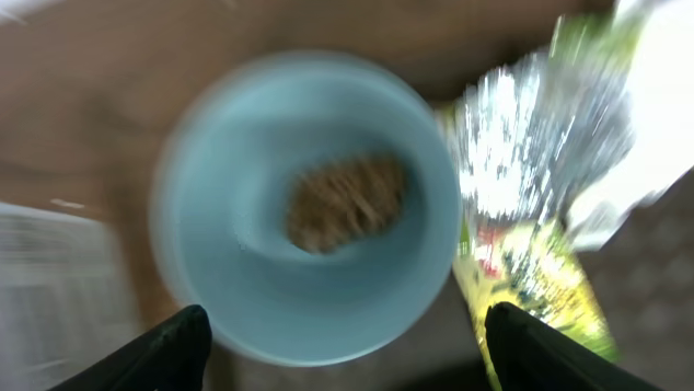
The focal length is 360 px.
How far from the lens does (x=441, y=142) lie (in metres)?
0.144

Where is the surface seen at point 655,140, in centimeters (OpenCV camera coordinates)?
(13.2, -2.3, 15.0)

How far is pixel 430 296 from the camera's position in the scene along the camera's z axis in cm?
13.9

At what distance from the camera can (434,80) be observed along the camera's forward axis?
19.9 cm

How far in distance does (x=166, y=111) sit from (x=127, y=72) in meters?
0.042

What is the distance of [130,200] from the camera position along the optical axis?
0.691 ft

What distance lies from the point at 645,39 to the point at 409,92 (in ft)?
0.362

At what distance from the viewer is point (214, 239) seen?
15.5cm

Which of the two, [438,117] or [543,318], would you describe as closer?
[543,318]

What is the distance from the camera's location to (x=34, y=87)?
0.236 meters

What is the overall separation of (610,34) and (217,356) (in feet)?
0.825

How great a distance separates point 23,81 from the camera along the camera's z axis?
23.8cm

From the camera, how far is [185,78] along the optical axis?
0.222 meters

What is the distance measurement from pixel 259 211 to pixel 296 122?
47mm

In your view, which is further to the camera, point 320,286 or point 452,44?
point 452,44

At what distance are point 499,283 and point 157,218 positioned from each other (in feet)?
0.616

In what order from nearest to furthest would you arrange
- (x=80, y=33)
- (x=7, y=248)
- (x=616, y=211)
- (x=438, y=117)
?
1. (x=7, y=248)
2. (x=616, y=211)
3. (x=438, y=117)
4. (x=80, y=33)

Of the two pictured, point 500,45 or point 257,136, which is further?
point 500,45

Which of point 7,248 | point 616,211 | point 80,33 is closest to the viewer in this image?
point 7,248

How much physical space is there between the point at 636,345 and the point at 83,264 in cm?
26.2

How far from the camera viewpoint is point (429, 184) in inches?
5.97

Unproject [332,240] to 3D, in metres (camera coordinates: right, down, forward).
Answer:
(-0.007, 0.021, 0.167)

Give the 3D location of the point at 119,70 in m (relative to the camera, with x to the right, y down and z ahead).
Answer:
(-0.147, -0.081, 0.230)
